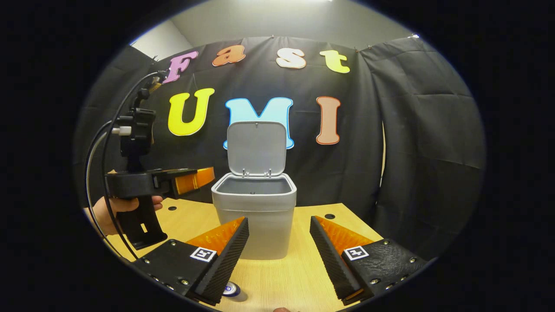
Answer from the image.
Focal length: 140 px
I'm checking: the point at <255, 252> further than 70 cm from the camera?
no
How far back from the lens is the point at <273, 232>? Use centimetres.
about 30.0 cm
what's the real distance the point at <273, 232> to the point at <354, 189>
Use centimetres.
about 63.9 cm
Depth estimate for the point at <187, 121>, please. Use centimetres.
about 60.9 cm
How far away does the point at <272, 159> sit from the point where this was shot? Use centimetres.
about 45.8 cm
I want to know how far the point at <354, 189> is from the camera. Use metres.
about 0.732 m
